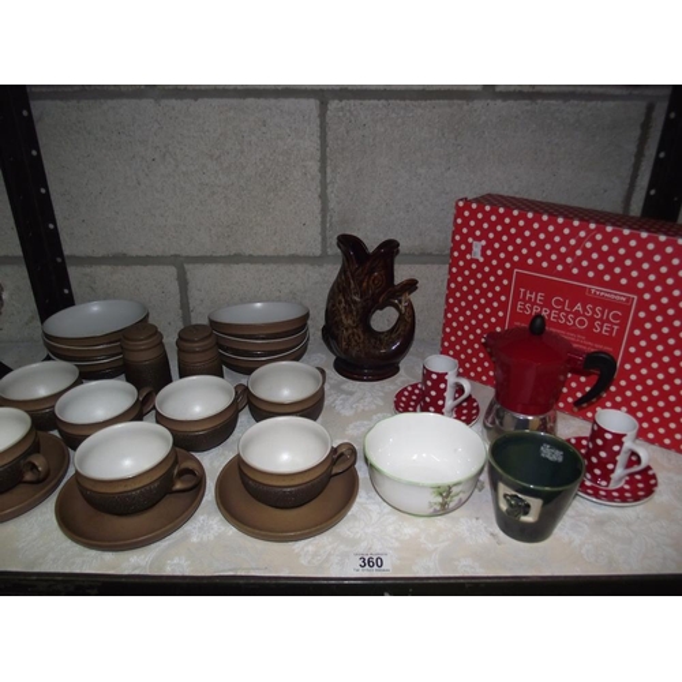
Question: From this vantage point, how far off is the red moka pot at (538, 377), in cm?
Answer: Roughly 88.3cm from the viewpoint.

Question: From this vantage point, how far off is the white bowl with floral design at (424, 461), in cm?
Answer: Roughly 92.8cm from the viewpoint.

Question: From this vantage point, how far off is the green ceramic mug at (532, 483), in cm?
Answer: Roughly 86.9cm from the viewpoint.

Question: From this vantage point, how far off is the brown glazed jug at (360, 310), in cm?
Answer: Roughly 104.5cm from the viewpoint.

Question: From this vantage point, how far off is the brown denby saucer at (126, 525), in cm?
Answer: Roughly 83.0cm from the viewpoint.

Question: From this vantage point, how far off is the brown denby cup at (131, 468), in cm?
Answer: Roughly 90.1cm from the viewpoint.

